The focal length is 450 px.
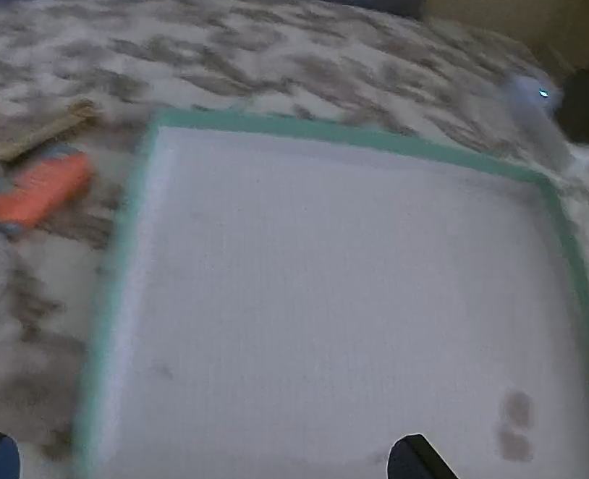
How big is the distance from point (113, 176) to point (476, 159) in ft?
0.832

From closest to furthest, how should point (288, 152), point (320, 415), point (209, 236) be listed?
point (320, 415) < point (209, 236) < point (288, 152)

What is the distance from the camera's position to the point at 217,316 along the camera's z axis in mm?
223

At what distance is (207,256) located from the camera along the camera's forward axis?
0.244 metres

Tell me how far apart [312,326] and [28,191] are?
7.18 inches

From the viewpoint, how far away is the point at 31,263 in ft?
0.737

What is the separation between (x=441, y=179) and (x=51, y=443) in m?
0.302

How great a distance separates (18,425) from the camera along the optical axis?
6.74 inches

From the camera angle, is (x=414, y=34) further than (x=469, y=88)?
Yes

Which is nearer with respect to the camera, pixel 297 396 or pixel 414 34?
pixel 297 396

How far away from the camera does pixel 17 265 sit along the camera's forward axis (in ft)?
0.728

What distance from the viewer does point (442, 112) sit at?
37.9cm

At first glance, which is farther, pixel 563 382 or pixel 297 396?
pixel 563 382

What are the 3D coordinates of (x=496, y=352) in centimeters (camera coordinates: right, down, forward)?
(12.5, 6.2, 24.3)

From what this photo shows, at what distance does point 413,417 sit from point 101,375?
0.155m

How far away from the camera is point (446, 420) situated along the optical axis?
8.40 inches

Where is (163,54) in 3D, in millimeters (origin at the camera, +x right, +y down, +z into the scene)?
(-108, -169, 362)

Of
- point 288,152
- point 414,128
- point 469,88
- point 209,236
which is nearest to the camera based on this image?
point 209,236

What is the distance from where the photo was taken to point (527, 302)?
27.1 cm

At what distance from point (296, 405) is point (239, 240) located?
9.9 cm

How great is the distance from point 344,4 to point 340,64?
0.154 meters

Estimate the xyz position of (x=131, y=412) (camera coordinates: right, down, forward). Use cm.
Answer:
(-7.5, 8.1, 18.6)

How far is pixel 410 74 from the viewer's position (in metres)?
0.408
